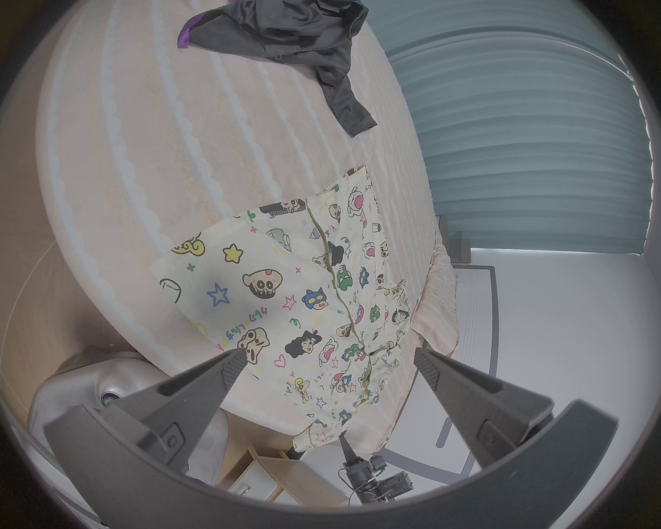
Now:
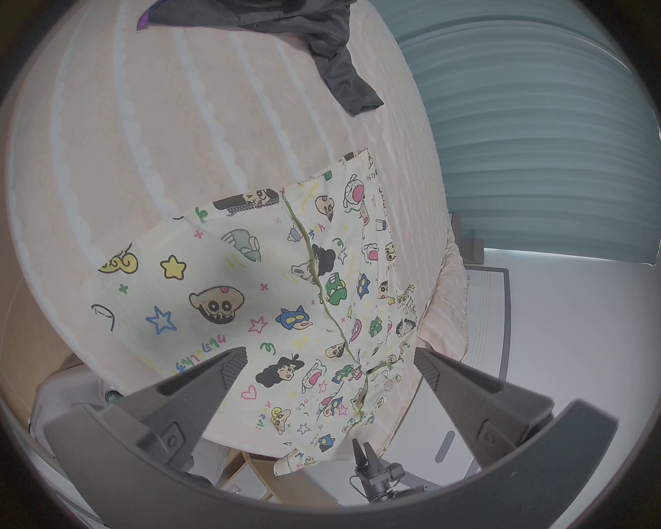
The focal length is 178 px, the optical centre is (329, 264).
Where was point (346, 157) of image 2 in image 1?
[348, 173]
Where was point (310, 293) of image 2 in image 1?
[327, 279]
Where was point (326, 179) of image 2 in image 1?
[335, 191]
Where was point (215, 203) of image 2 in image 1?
[261, 208]
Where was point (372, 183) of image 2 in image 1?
[369, 193]
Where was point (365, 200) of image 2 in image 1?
[364, 207]
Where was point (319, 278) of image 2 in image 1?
[332, 267]
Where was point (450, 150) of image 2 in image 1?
[437, 158]
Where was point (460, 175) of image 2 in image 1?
[447, 181]
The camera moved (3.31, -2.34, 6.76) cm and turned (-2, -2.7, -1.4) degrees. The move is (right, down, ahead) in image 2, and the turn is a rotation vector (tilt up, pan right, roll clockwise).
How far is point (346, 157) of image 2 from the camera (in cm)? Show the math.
Same point in image 1: (348, 173)
Lens distortion: too large to triangulate
Depth by eye: about 27.3 cm
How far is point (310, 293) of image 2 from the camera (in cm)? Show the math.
Same point in image 1: (327, 279)
Lens distortion: small
With the camera's turn undone = (327, 279) rotated by (2, 2.7, 1.4) degrees = (335, 273)
Shift in x = 335 - 310 = 25 px
Pixels from centre = 335 - 329 = 6 px
Depth = (focal length * move right - pixels from centre * move ahead) / shift = (178 * 3.31 - 6 * 6.76) / 25 = (589.18 - 40.56) / 25 = 548.62 / 25 = 21.9 cm
